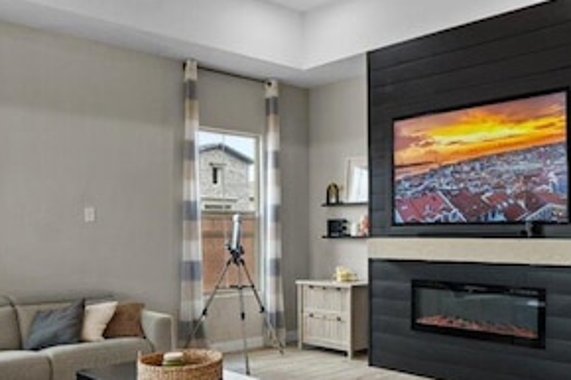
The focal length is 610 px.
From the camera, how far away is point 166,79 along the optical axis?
640cm

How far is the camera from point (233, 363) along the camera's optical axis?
6.10m

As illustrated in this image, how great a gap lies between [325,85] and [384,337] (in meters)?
3.23

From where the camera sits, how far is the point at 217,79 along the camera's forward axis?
685 cm

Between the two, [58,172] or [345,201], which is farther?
[345,201]

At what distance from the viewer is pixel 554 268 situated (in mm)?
4359

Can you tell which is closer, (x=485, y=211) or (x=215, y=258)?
(x=485, y=211)

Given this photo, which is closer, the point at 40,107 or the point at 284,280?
the point at 40,107

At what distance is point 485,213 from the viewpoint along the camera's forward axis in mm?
4847

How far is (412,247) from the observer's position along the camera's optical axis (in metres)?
5.27

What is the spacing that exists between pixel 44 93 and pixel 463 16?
3647 mm

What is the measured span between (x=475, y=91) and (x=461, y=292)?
66.6 inches

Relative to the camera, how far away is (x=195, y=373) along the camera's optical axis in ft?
10.6

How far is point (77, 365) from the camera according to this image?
4.58 m

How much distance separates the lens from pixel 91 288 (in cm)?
578

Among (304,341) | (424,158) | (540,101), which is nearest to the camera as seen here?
(540,101)

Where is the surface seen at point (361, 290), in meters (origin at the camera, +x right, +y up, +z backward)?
(0.82, -1.07, -6.39)

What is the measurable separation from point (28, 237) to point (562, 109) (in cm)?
445

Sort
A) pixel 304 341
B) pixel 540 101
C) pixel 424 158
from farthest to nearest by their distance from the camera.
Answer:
pixel 304 341
pixel 424 158
pixel 540 101

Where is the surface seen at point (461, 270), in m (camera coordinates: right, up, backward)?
(1.50, -0.69, -5.01)

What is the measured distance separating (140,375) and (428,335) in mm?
2818

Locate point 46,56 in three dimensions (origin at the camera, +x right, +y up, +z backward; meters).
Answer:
(-2.03, 1.14, -5.68)

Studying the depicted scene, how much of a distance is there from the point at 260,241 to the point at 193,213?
1038 millimetres
